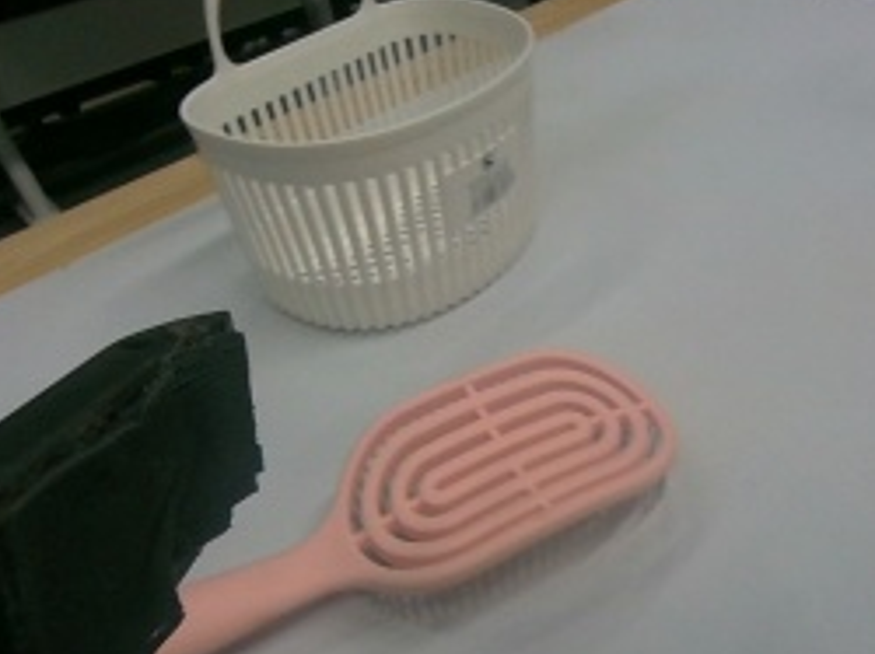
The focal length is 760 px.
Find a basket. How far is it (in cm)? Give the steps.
Pixel: (341, 218)
Edge pixels: (183, 118), (530, 118)
Size in the image = 530 - 183 = 347 px
True size: about 14.3 cm
Depth = focal length * true size / size in the image = 760 * 14.3 / 347 = 31.3 cm
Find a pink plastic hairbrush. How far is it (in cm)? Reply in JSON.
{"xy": [526, 445], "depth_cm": 25.3}
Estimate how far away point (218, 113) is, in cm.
32.6
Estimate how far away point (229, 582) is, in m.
0.22
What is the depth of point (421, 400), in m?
0.26
